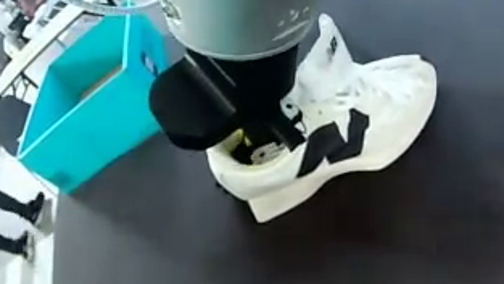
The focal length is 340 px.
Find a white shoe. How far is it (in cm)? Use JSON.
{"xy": [363, 113], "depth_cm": 34.0}
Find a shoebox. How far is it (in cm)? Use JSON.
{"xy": [90, 115], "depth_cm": 53.8}
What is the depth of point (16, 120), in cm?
158.3
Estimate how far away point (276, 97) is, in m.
0.264
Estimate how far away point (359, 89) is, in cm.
33.2
